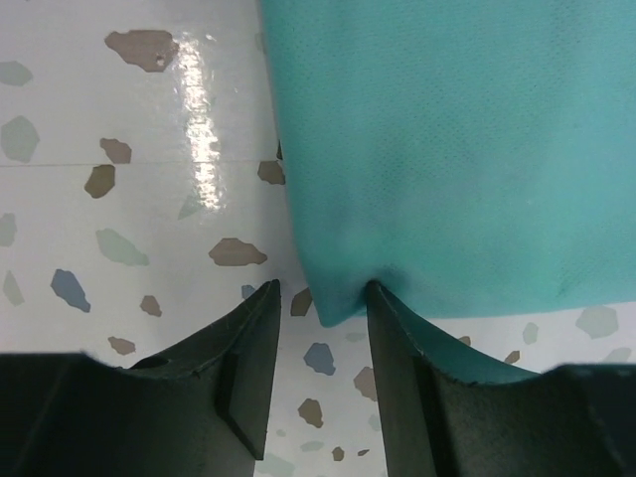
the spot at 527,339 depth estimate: 169 millimetres.
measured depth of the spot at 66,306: 152 millimetres.
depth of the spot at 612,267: 145 millimetres.
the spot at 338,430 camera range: 186 millimetres.
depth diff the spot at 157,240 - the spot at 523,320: -23 millimetres.
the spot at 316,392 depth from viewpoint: 176 millimetres.
